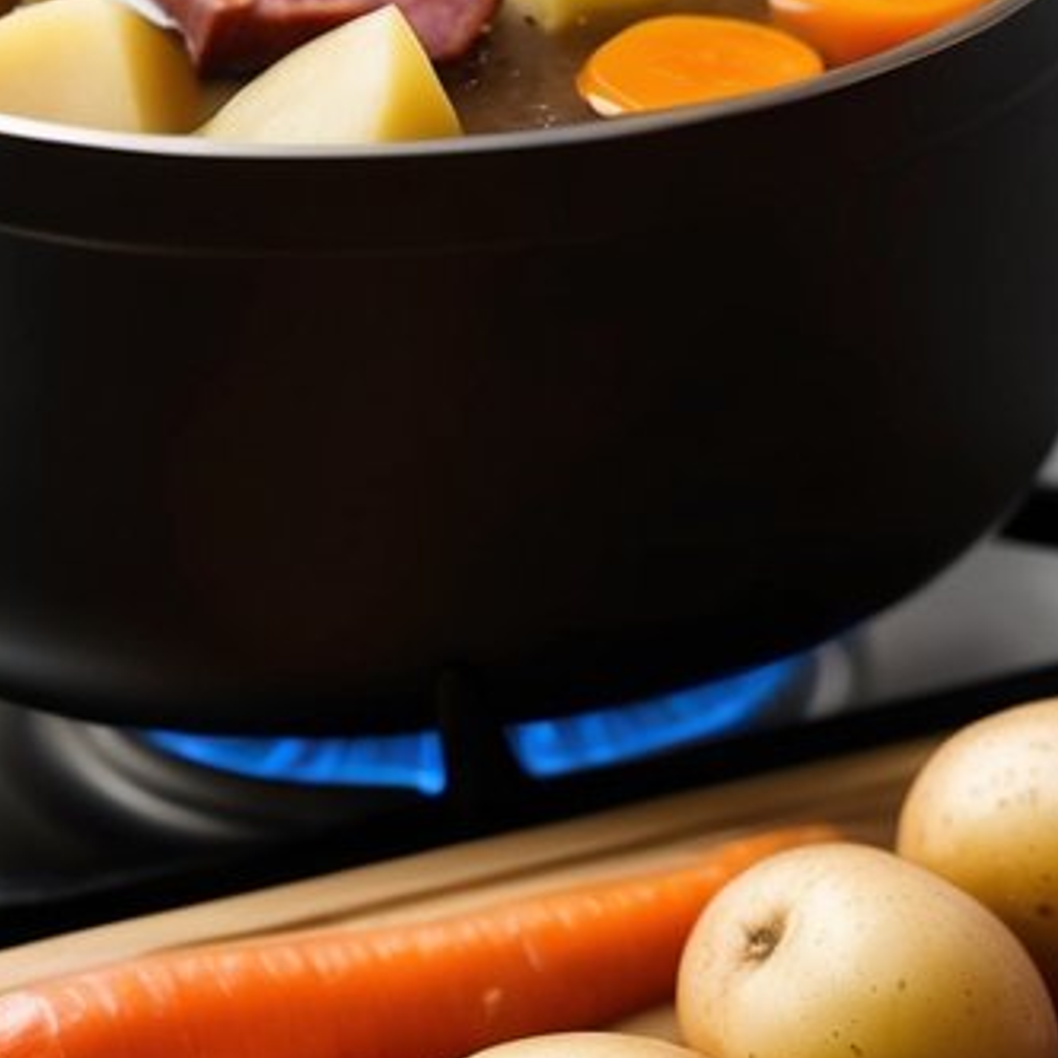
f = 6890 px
Tell me how long the carrot slice in pot @ (x=689, y=65) is, end to end. In centimeters, please. Tell me briefly.
About 4.1 centimetres, I think.

How far is the carrot slice in pot @ (x=689, y=65) from me, looking through this camera in centimeters? Answer in a sentence.
It's about 118.7 centimetres away.

